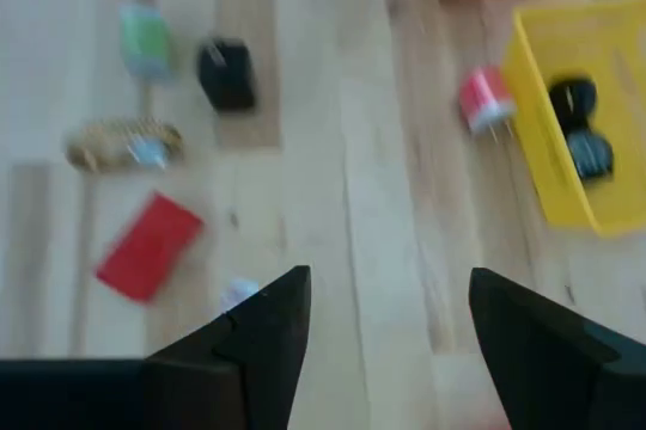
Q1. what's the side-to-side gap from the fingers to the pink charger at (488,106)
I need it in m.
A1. 0.079 m to the right.

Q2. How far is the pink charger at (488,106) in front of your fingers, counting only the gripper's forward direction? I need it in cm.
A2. 17.7 cm.

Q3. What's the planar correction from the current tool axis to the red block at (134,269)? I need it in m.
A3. 0.142 m to the left / 0.054 m down.

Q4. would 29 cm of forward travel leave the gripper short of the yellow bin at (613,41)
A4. No.

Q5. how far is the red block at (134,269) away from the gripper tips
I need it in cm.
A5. 18.7 cm.

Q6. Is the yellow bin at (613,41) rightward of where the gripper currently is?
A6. Yes.

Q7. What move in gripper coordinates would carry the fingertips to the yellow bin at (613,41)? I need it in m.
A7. 0.181 m to the right / 0.078 m up / 0.220 m forward.

